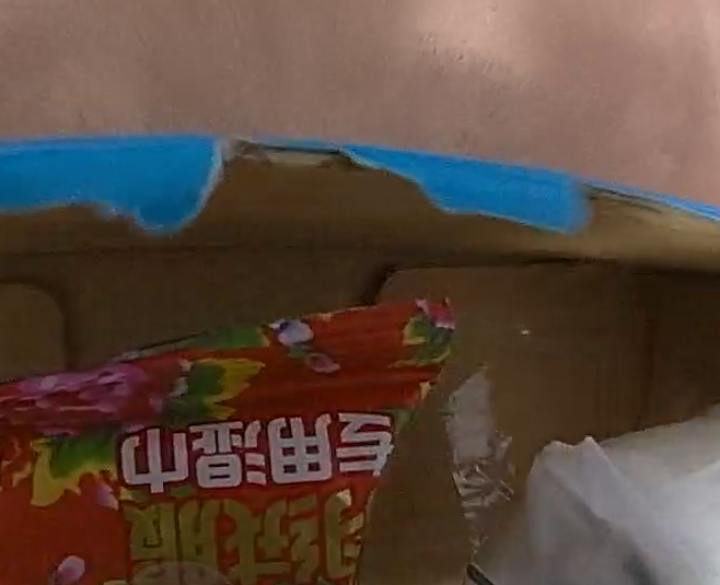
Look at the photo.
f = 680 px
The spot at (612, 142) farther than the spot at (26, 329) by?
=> approx. 9.0 cm
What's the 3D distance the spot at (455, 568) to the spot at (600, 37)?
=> approx. 19.7 cm
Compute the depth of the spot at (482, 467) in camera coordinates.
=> approx. 21.0 cm
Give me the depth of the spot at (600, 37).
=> approx. 23.3 cm
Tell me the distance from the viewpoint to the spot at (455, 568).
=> approx. 21.0 cm
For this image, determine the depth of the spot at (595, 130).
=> approx. 23.2 cm
